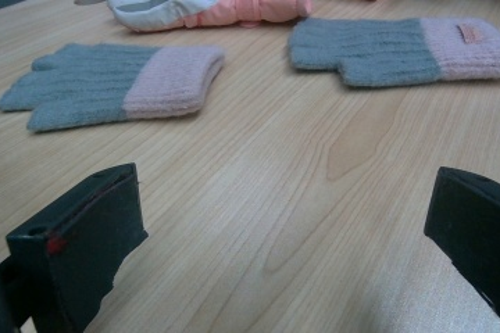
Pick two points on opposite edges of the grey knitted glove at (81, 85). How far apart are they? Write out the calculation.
Physical size ≈ 16.0 cm
Endpoints: (4, 94), (220, 69)
Size in pixels = √((220 - 4)² + (94 - 69)²) = 217 px
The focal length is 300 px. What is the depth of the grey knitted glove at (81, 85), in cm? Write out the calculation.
Distance from the camera = focal length × physical size / size in pixels = 300 × 16.0 / 217 = 22.1 cm
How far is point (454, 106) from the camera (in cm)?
19.4
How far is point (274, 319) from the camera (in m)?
0.111
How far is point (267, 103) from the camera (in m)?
0.205
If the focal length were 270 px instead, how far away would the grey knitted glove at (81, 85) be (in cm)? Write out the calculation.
Distance from the camera = focal length × physical size / size in pixels = 270 × 16.0 / 217 = 19.9 cm
